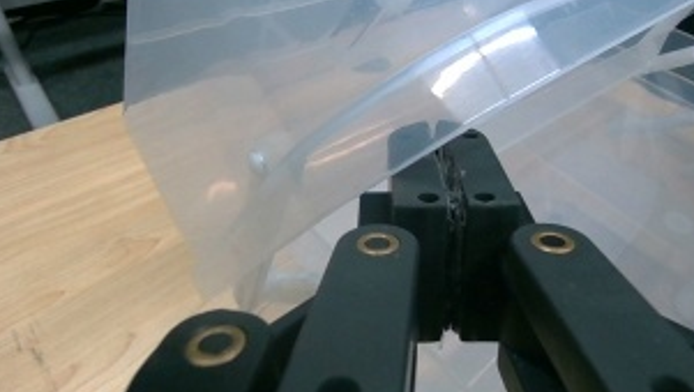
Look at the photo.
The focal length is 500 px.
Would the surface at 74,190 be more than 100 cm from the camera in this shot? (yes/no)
no
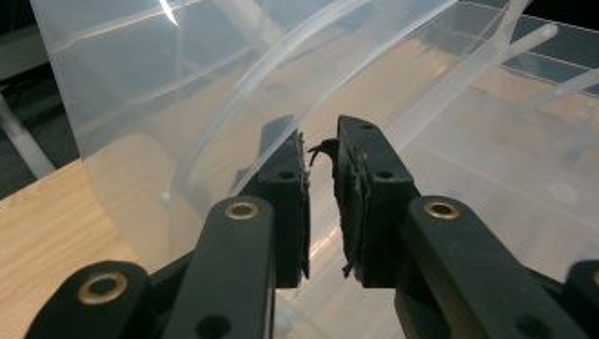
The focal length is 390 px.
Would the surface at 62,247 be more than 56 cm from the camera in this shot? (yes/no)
no
